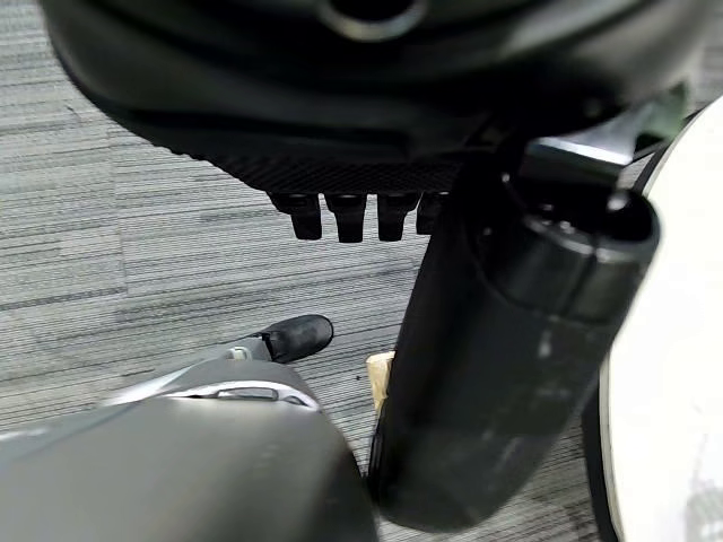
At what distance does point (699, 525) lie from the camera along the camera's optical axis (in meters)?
0.264

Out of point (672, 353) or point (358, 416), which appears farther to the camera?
point (358, 416)

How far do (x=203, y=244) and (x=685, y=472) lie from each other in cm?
66.4

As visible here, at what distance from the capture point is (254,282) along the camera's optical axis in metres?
0.593

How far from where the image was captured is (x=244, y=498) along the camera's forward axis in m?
0.082

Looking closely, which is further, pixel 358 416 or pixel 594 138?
pixel 358 416

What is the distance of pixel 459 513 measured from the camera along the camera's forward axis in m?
0.076

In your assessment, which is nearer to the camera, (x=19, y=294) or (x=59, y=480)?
(x=59, y=480)

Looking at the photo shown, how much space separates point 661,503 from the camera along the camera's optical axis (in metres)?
0.261

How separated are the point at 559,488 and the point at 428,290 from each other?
2.566 ft

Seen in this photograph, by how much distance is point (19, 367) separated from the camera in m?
0.527

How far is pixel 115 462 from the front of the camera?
0.296 ft

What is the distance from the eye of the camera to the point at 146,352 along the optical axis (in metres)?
0.555

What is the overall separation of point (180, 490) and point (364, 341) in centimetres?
53.2

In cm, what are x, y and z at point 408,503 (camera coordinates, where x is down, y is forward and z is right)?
(4.9, 7.8, 0.7)

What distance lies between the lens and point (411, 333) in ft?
0.218

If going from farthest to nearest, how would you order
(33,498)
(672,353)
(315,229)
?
(672,353) → (315,229) → (33,498)

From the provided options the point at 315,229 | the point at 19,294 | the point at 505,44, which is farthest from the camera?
the point at 19,294

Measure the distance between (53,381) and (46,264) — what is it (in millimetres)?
184

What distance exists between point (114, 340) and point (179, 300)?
112mm

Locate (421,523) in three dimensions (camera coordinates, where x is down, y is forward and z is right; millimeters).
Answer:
(56, 81, 10)

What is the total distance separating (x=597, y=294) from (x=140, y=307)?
66.3 centimetres

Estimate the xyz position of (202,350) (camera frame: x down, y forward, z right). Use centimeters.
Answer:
(10.7, 56.6, -28.8)
